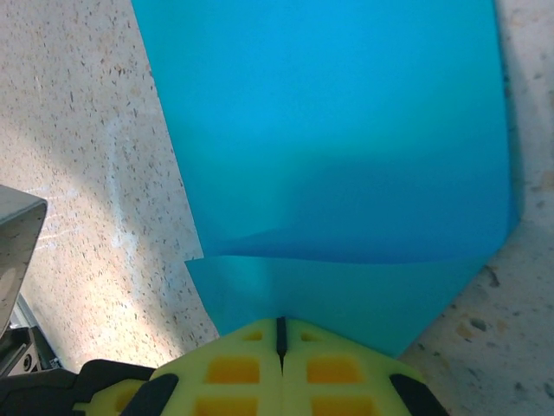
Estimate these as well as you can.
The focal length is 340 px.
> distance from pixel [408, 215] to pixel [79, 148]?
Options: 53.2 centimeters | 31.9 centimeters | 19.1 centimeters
19.1 centimeters
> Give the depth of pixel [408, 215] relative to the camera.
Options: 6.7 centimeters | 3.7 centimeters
6.7 centimeters
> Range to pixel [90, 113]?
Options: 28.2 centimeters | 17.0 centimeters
17.0 centimeters
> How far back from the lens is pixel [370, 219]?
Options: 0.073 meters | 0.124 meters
0.073 meters
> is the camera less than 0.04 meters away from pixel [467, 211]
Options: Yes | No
No
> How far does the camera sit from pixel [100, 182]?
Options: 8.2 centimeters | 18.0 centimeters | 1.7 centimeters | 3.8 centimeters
18.0 centimeters
